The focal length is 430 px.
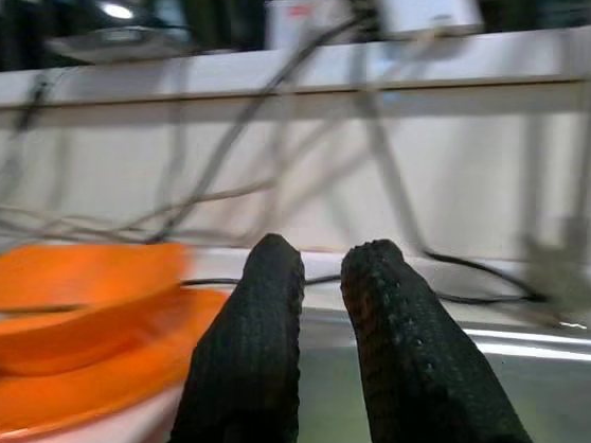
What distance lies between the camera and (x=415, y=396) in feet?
0.201

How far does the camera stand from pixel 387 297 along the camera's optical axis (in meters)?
0.076

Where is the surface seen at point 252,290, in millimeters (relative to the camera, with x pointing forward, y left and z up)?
(77, 8, -13)

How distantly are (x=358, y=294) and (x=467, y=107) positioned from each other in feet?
1.151

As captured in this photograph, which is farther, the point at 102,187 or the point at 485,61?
the point at 102,187

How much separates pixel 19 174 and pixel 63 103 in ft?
0.413

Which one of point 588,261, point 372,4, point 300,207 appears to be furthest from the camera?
point 300,207

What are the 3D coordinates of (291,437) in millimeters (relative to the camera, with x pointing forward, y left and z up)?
(66, 1, -34)

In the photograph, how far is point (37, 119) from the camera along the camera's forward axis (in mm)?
521

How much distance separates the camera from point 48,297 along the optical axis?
0.365 meters

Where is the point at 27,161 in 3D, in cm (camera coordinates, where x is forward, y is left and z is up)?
(53.1, 33.6, 7.5)

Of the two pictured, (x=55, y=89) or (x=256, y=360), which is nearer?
(x=256, y=360)

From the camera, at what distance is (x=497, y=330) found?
0.340 m

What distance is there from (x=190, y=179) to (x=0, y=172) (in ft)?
0.905

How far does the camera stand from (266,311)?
71 millimetres

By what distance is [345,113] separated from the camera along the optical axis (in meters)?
0.417

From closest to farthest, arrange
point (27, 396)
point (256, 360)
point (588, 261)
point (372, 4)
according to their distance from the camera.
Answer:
point (256, 360)
point (27, 396)
point (588, 261)
point (372, 4)

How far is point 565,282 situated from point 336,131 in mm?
236

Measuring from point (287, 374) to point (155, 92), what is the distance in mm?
436

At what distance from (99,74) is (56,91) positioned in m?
0.062

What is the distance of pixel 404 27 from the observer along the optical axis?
0.346 meters

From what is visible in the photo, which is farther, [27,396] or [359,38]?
[359,38]

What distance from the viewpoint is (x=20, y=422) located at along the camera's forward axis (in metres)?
0.235
